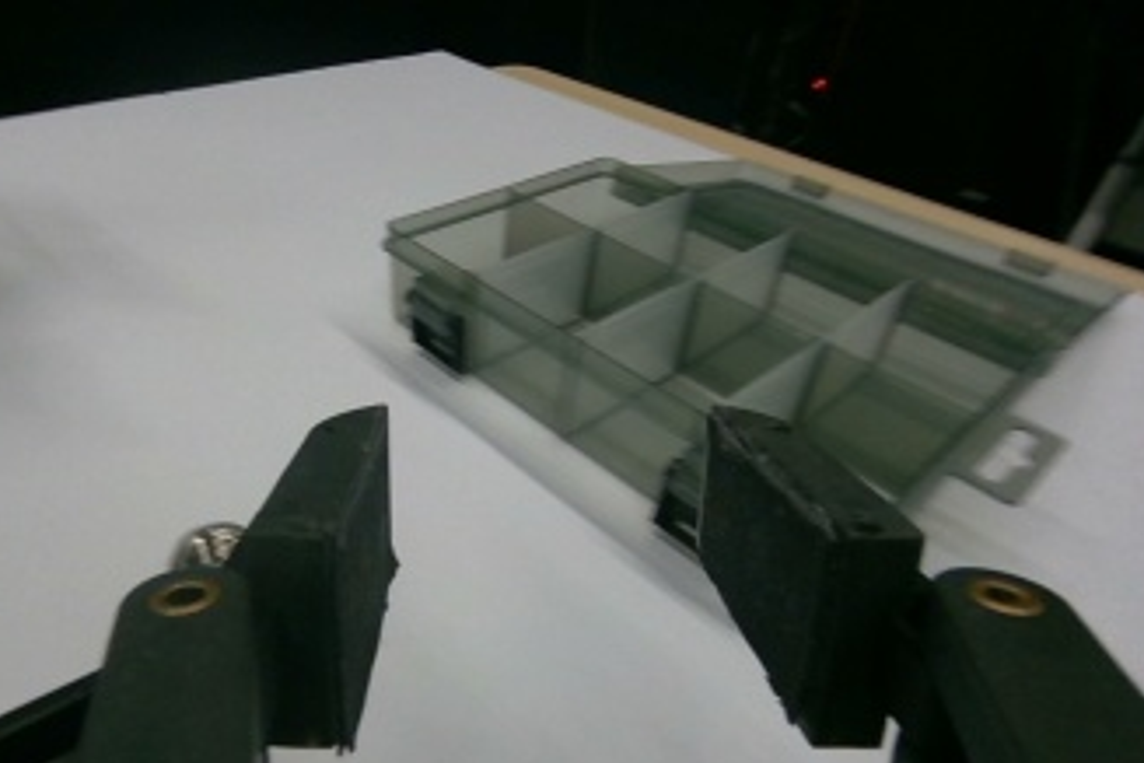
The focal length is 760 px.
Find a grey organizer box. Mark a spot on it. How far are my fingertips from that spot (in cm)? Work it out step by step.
Where the fingertips would meet: at (545, 463), depth ≈ 11.2 cm
Grey organizer box: at (606, 323), depth ≈ 23.7 cm
Forward = object depth − fingertip depth = 23.7 − 11.2 = 12.5 cm
Right of the fingertips ≈ 2.9 cm
Down from the fingertips ≈ -3.6 cm
Distance = √(forward² + right² + down²) = √(12.5² + 2.9² + (-3.6)²) = 13.3 cm
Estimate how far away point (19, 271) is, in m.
0.323
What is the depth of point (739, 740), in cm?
17.6
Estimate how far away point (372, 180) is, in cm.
42.1
